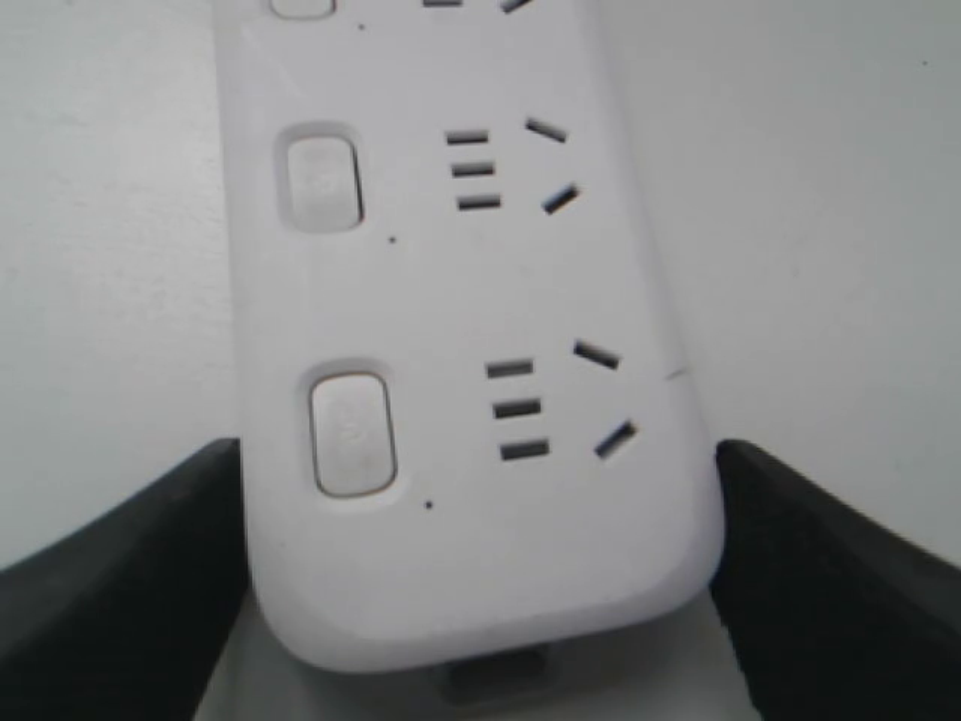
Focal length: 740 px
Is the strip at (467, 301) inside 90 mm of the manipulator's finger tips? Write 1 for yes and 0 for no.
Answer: 1
